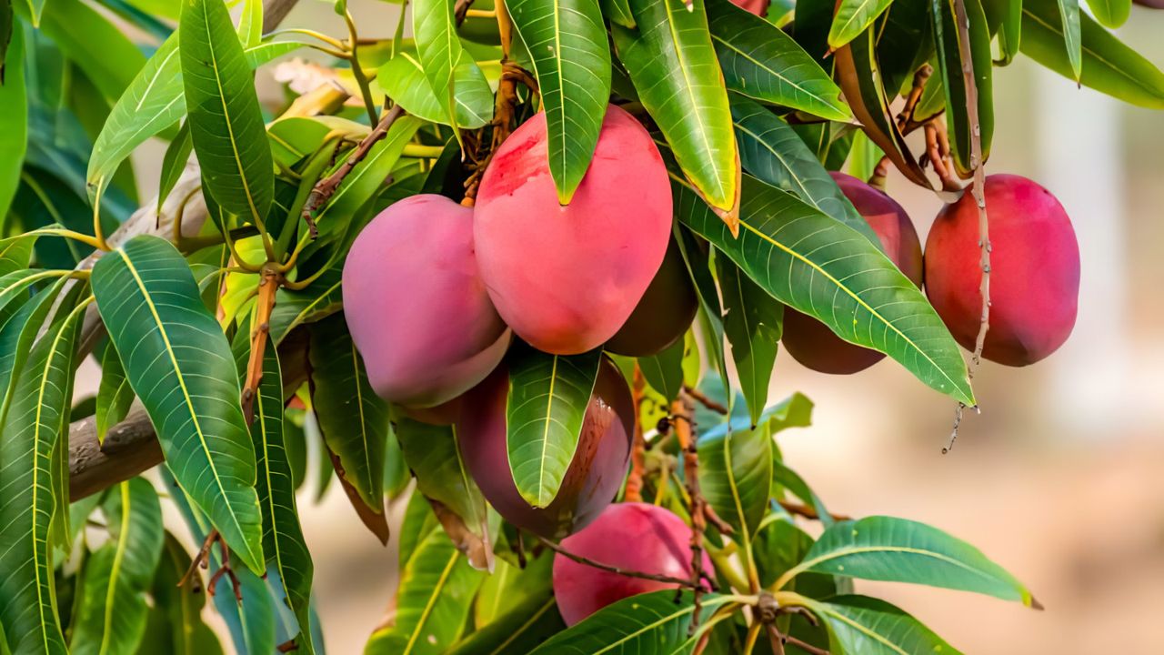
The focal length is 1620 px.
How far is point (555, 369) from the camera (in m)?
0.72
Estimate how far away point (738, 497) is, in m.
1.01
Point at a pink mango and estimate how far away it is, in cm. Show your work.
Location: (574, 239)
Opposite edges: (532, 344), (618, 108)
Span in pixels = √((618 − 532)² + (344 − 108)²) = 251 px
Physical span ≈ 10.3 cm
Distance = focal length × physical span ÷ span in pixels = 1620 × 10.3 ÷ 251 = 66.5 cm
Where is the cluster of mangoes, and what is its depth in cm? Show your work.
Location: (635, 305)
Opposite edges: (361, 351), (1077, 269)
Span in pixels = √((1077 − 361)² + (351 − 269)²) = 721 px
Physical span ≈ 31.8 cm
Distance = focal length × physical span ÷ span in pixels = 1620 × 31.8 ÷ 721 = 71.5 cm
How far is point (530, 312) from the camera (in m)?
0.67
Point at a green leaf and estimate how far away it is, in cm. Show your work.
Location: (183, 382)
Opposite edges: (127, 243), (260, 571)
Span in pixels = √((260 − 127)² + (571 − 243)²) = 354 px
Physical span ≈ 14.8 cm
Distance = focal length × physical span ÷ span in pixels = 1620 × 14.8 ÷ 354 = 67.7 cm
